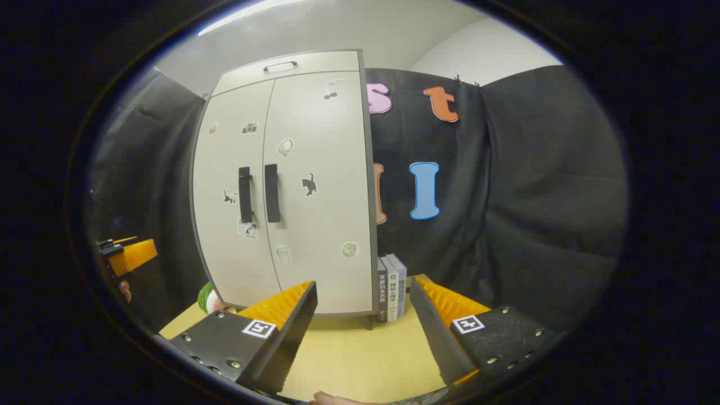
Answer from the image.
<question>Could you estimate how far the cabinet near column 314, row 225 is from the camera? No need to be exact. Write numbers in words.</question>
<answer>Forty-two centimetres</answer>
<question>What depth would a depth sensor at the camera report for point column 353, row 149? No need to be exact. Write numbers in words.</question>
<answer>Forty-one centimetres</answer>
<question>what depth is point column 361, row 306 at
No need to be exact. Write numbers in words.</question>
<answer>Forty-seven centimetres</answer>
<question>Please report the distance between the lens and point column 381, row 244. No need to be exact. Write numbers in words.</question>
<answer>Eighty-seven centimetres</answer>
<question>What depth would a depth sensor at the camera report for point column 234, row 285? No need to be exact. Write numbers in words.</question>
<answer>Forty-two centimetres</answer>
<question>What's the z-distance of point column 289, row 106 from the camera? No need to be exact. Write numbers in words.</question>
<answer>Thirty-eight centimetres</answer>
<question>please estimate depth for point column 345, row 181
No need to be exact. Write numbers in words.</question>
<answer>Forty-one centimetres</answer>
<question>Say the depth of point column 342, row 286. No need to be exact. Write numbers in words.</question>
<answer>Forty-five centimetres</answer>
